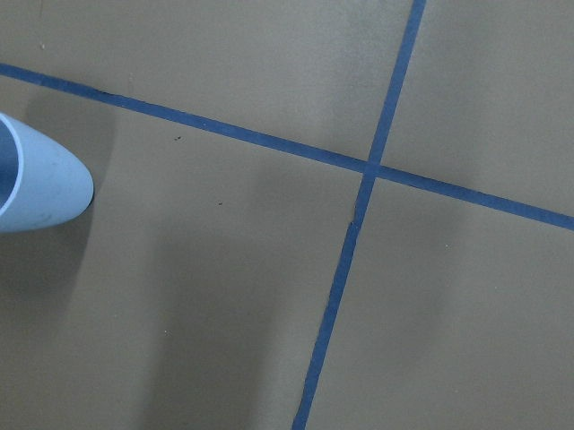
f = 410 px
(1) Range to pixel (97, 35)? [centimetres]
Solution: Estimated at 35.2cm.
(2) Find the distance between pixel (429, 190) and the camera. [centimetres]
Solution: 33.3cm or so.
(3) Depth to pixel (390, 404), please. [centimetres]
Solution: Approximately 32.5cm.
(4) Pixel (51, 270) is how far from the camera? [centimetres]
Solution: 34.3cm or so.
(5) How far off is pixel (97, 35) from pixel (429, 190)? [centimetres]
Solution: roughly 30.6cm
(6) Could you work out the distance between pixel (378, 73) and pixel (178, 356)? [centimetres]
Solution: Close to 28.2cm.
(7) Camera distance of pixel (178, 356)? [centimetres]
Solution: That's 33.5cm.
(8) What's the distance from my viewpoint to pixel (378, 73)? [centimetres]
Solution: Around 33.9cm.
